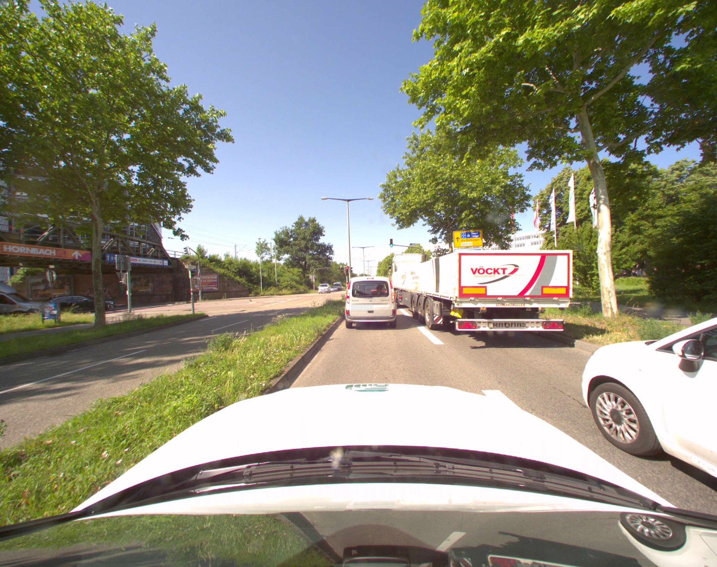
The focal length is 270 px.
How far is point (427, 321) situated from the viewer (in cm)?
903

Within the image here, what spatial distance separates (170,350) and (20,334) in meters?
10.7

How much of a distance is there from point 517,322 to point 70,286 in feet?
164

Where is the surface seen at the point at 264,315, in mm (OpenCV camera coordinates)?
(-5717, 1903, 15502)

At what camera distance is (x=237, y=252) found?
78.2m

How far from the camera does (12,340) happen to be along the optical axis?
967 cm

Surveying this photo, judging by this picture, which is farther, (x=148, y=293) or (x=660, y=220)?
(x=148, y=293)

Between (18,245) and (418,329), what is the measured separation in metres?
34.6

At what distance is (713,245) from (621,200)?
3.68 metres

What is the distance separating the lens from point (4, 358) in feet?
22.7

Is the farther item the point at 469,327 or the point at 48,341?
the point at 48,341

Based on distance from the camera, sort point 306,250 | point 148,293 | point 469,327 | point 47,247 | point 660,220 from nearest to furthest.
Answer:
point 469,327 < point 660,220 < point 47,247 < point 148,293 < point 306,250

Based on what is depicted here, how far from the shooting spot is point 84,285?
3531cm

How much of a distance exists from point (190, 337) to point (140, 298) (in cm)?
3890

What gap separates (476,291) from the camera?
5.88 m

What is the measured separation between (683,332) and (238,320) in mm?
14708

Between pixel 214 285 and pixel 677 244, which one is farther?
pixel 214 285

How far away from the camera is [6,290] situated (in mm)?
19998

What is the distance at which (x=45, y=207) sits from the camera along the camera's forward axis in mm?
11895

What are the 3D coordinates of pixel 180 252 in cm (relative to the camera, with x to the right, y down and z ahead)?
(-2898, -455, 4240)

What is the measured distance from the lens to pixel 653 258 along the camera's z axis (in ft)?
41.7

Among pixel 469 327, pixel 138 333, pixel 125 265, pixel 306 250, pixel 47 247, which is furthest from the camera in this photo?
pixel 306 250

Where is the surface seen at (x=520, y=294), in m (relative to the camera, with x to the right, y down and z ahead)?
(3.66, 0.29, 6.26)
